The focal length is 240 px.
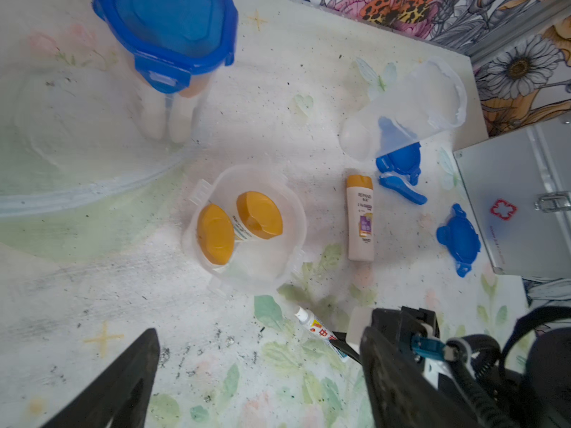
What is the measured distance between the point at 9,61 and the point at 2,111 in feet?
0.167

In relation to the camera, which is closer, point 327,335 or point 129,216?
point 129,216

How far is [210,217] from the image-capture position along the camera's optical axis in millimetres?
161

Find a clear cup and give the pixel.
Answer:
[293,238]

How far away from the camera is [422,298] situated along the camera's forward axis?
1.416 feet

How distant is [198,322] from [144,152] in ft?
0.613

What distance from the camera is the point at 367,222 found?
0.359 m

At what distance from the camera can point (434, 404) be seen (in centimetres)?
6.6

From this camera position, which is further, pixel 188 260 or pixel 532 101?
pixel 532 101

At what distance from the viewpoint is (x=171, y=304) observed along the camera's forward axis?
0.813ft

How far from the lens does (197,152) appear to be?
0.927ft

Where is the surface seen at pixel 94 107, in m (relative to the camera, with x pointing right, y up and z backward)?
(-0.205, 0.108, -0.236)

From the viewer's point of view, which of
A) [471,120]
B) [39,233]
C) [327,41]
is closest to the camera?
[39,233]

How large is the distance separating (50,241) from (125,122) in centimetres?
13.4

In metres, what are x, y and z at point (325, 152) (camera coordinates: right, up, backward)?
(0.060, 0.089, -0.378)

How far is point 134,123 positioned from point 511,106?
818mm

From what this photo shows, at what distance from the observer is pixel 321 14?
41.7 cm

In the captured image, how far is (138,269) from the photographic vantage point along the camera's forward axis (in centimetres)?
23.7
